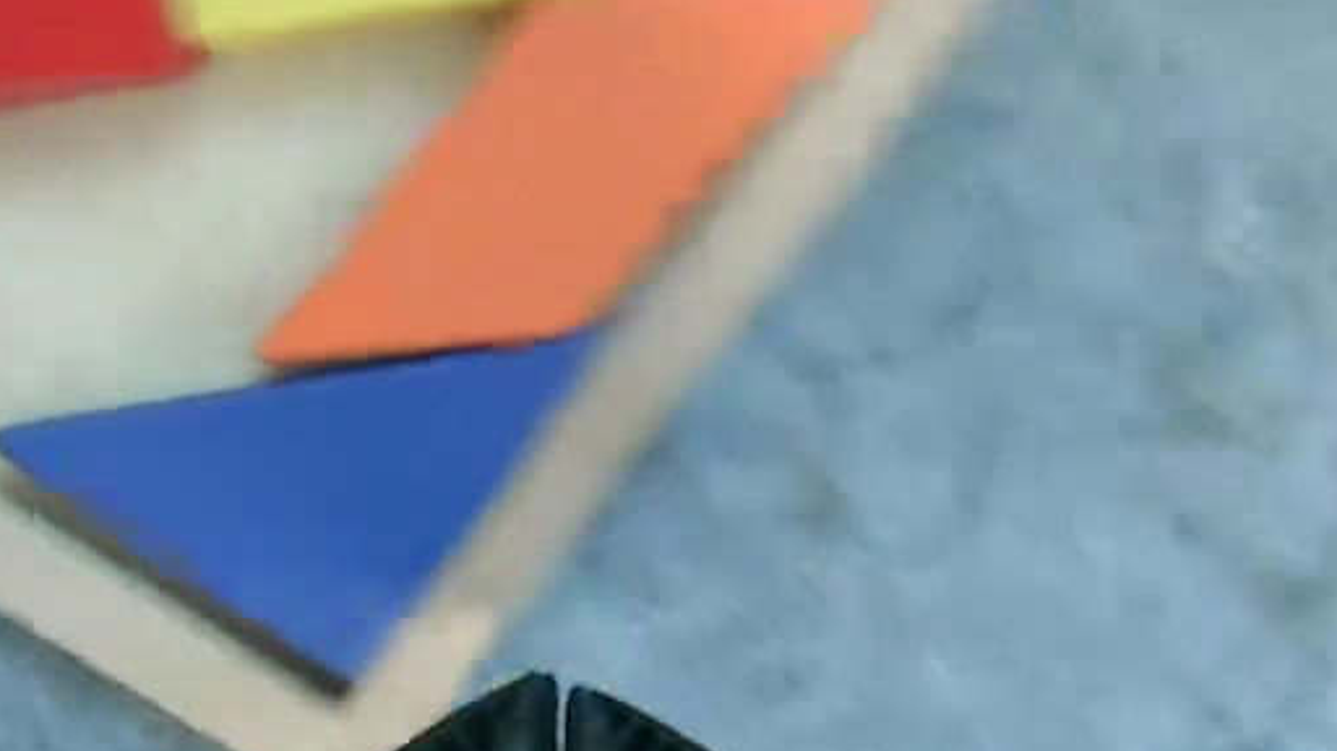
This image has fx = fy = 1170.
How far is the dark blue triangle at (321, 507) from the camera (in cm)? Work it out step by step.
Actual span ≈ 3.5 cm
Edges: (296, 371), (354, 676)
Apparent span = √((354 - 296)² + (676 - 371)²) = 310 px
Depth = focal length · actual span / apparent span = 1170 · 3.5 / 310 = 13.2 cm
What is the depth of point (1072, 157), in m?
0.133
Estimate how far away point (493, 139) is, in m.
0.121
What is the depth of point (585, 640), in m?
0.142
